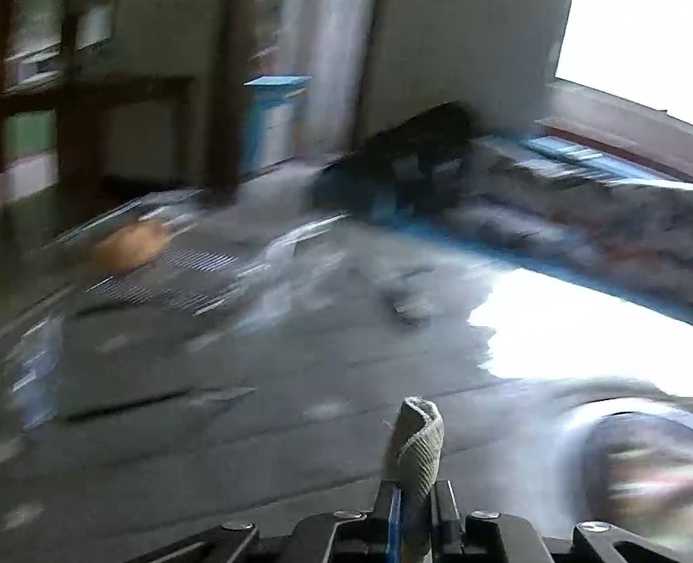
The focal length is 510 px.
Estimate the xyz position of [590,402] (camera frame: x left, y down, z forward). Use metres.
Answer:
(-0.206, 0.098, 0.379)

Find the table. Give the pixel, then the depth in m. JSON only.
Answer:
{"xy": [290, 368], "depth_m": 0.375}

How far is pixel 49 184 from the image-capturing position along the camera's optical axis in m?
3.09

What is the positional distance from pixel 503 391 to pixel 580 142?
2.07m

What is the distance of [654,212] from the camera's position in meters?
1.65

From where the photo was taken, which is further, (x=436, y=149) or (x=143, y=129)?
(x=143, y=129)

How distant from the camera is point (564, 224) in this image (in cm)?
176.9

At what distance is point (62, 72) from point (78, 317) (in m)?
2.75

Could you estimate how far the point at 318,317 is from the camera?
0.45 metres

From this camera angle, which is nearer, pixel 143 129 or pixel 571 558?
pixel 571 558

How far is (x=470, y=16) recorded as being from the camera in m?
1.90

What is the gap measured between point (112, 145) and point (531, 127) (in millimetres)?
2349

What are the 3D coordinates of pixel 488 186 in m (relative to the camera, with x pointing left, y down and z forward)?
(-0.535, -0.377, 1.872)

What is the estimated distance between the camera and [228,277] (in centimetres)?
49.4

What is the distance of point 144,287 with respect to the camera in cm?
46.4

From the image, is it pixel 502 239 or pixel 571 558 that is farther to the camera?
pixel 502 239

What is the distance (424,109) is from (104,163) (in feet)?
6.57

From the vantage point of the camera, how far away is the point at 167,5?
7.798ft
